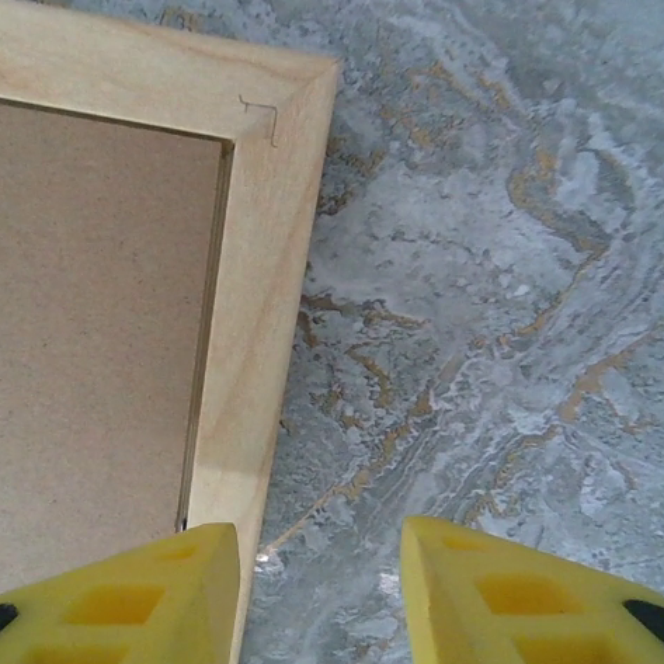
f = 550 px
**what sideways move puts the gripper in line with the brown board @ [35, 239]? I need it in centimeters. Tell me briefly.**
From here, 5.2 centimetres to the left.

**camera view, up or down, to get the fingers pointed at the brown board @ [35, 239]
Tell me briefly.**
Nudge it up.

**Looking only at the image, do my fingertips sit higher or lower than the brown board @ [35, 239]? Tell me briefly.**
In the image, the fingertips appear lower than the brown board @ [35, 239].

